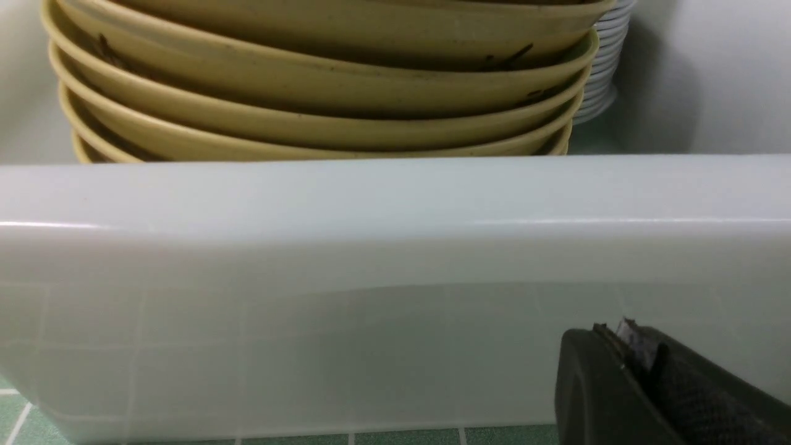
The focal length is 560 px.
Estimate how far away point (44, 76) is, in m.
0.256
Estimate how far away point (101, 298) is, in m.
0.126
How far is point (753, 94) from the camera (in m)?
0.292
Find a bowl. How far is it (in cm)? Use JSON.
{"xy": [243, 72], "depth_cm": 13.9}
